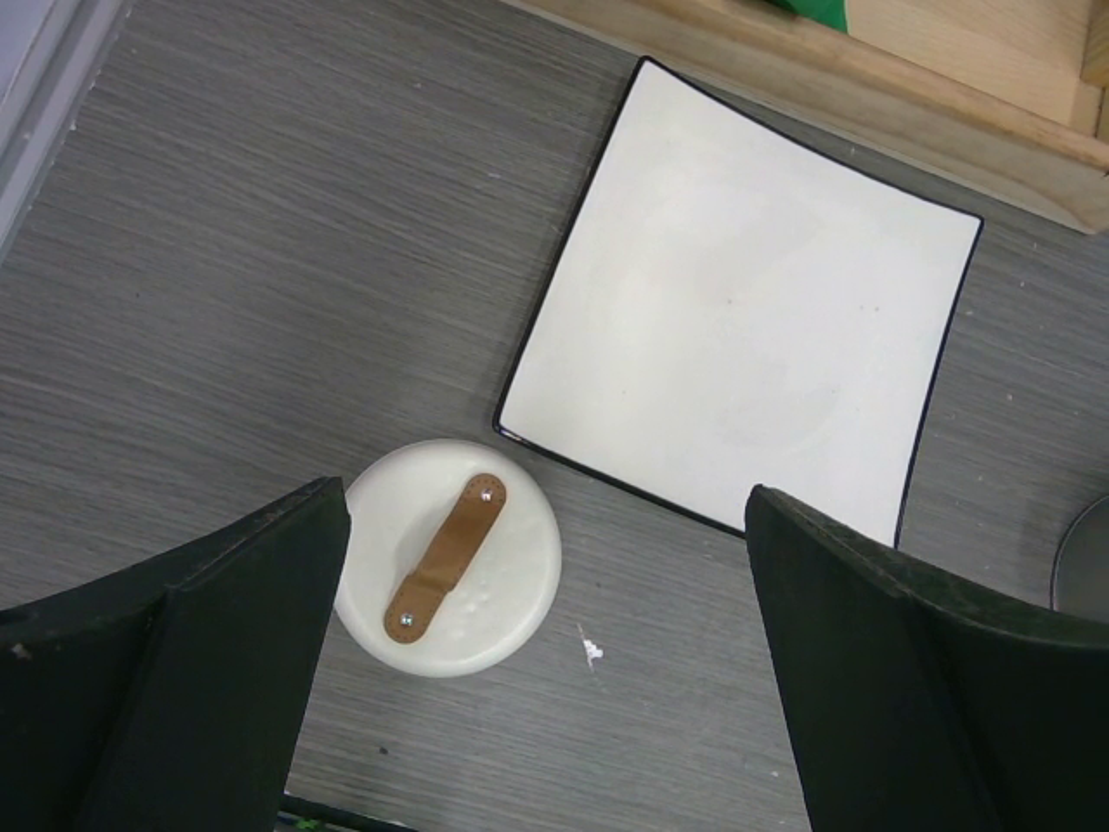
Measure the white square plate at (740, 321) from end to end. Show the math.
True size ~ 21.0 cm
Opposite edges: (563, 244), (927, 393)
Size in the image = sqrt((927 - 563)**2 + (393 - 244)**2) = 393 px
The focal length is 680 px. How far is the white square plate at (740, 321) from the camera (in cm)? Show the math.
Distance = focal length * true size / size in the image = 680 * 21.0 / 393 = 36.3 cm
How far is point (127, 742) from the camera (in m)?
0.072
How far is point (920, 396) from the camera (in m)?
0.361
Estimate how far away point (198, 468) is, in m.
0.311
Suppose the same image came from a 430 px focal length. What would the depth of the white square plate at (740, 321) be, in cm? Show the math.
Distance = focal length * true size / size in the image = 430 * 21.0 / 393 = 23.0 cm
